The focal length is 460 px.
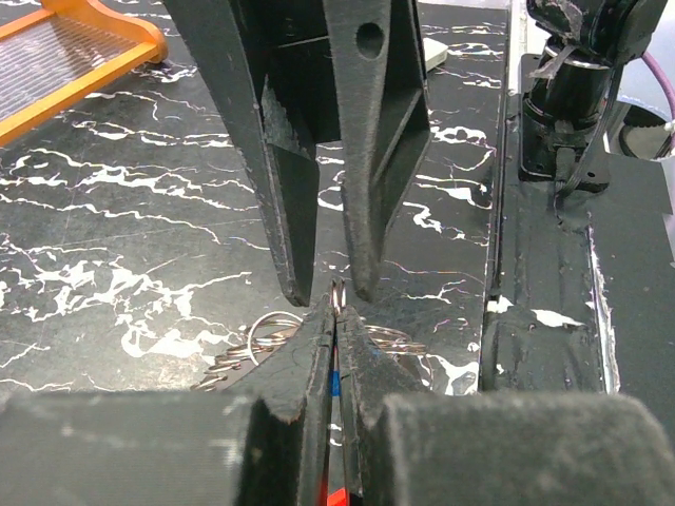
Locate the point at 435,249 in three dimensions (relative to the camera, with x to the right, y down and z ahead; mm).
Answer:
(70, -3, 324)

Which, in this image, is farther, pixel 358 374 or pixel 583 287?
pixel 583 287

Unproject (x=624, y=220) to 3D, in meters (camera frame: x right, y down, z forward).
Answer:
(0.216, -0.024, 0.338)

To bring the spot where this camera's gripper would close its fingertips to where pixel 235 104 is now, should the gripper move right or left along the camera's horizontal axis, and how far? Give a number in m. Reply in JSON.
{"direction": "left", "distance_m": 0.031}

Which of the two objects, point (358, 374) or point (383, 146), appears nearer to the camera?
point (358, 374)

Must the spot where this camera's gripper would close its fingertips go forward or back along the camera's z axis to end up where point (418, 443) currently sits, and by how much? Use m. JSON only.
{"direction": "back", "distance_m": 0.118}

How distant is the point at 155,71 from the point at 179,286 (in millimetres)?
297

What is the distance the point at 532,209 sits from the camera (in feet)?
1.153

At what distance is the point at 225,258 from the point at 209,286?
2.5 centimetres

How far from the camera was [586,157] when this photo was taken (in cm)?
36.0

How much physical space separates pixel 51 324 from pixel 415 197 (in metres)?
0.269

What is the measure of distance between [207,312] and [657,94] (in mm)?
475

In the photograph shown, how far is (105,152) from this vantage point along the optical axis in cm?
40.2

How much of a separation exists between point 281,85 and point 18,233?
0.937ft

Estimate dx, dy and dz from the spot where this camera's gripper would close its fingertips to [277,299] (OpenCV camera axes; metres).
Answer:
(-0.038, 0.012, 0.151)

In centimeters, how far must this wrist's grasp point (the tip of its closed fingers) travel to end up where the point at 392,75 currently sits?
8.5

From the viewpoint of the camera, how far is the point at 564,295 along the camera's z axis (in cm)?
30.0

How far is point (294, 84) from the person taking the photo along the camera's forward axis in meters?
0.172

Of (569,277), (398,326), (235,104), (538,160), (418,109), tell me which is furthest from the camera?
(538,160)

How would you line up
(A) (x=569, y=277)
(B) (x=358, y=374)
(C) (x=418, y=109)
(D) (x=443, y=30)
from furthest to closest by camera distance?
1. (D) (x=443, y=30)
2. (A) (x=569, y=277)
3. (C) (x=418, y=109)
4. (B) (x=358, y=374)

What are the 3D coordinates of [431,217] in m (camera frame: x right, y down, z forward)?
(0.072, -0.027, 0.345)

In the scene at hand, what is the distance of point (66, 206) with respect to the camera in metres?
0.359

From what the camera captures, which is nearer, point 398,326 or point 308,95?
point 308,95

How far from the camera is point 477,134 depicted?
40.8 cm

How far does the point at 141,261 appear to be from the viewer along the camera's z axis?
0.322 metres

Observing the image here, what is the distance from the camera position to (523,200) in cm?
35.7

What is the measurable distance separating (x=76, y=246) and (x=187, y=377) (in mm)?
145
